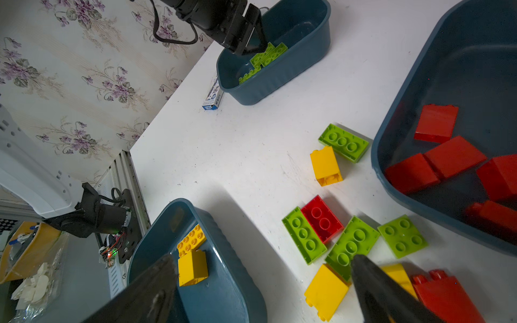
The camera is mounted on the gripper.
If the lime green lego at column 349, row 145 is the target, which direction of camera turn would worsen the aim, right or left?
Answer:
left
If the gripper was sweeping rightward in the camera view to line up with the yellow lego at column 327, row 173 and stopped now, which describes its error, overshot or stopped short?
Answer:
stopped short
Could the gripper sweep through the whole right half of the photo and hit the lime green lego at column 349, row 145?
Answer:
yes
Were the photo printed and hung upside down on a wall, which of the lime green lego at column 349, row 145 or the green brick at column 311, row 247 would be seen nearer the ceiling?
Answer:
the green brick
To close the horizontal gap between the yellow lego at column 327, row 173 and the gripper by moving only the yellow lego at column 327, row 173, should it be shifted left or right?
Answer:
left
